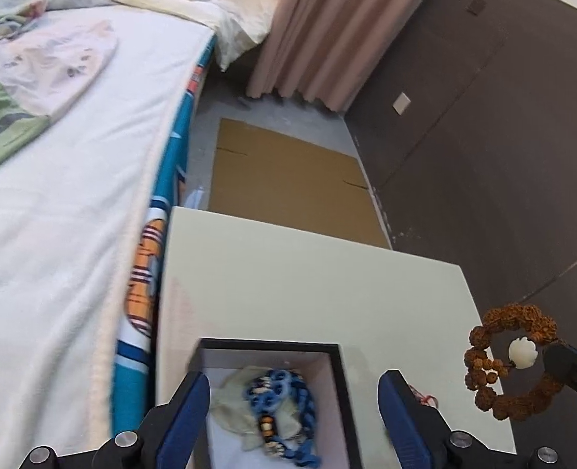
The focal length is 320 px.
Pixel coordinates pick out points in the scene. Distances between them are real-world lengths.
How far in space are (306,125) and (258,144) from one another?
1.292 ft

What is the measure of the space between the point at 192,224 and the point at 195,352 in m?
0.16

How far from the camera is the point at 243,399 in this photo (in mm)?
211

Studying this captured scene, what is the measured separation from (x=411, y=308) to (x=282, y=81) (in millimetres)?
1457

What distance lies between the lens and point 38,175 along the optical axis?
0.872 ft

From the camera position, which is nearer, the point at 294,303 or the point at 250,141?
the point at 294,303

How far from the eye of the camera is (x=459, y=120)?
98.4 centimetres

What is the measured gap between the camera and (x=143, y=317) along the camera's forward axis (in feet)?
0.78

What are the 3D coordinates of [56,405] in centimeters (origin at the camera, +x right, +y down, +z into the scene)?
(-16.5, 11.0, 15.6)

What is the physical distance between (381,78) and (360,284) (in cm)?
151.6

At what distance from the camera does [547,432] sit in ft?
1.47

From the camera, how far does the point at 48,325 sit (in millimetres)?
187

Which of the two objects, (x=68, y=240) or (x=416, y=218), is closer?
(x=68, y=240)

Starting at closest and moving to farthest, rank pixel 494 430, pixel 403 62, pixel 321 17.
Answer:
pixel 494 430 < pixel 321 17 < pixel 403 62

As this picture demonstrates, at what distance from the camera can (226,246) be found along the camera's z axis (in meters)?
0.31

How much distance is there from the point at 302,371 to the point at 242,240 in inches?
5.91

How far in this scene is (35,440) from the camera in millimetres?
132

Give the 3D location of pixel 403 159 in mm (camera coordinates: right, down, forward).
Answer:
(471, -326, 1249)

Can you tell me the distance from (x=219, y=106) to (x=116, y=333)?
53.08 inches

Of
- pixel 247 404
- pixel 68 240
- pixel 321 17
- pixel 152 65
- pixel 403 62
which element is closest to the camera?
pixel 247 404

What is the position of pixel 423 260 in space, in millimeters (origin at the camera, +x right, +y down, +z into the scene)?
(198, 34, 442)

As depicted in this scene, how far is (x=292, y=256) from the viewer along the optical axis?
1.121 ft

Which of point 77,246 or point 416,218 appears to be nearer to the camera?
point 77,246
